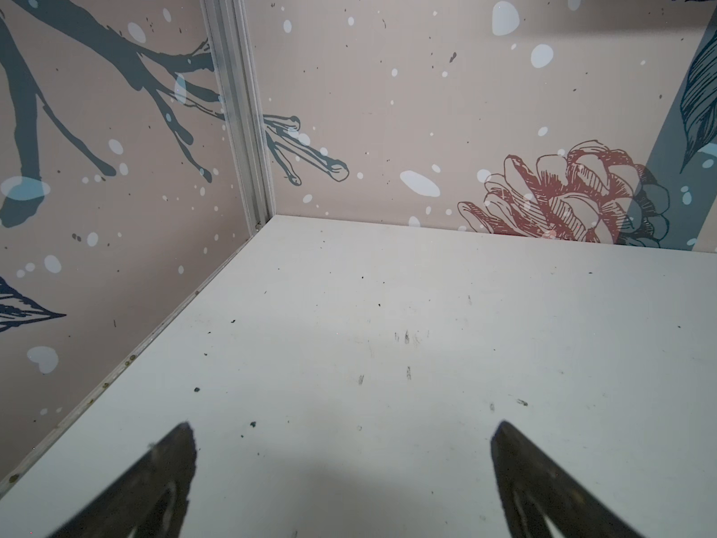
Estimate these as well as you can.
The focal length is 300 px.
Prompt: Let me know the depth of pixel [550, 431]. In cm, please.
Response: It's about 22.0 centimetres away.

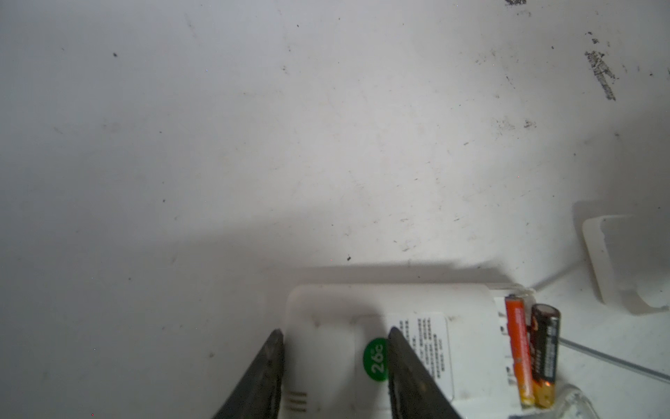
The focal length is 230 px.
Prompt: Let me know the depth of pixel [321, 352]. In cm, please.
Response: It's about 9.2 centimetres away.

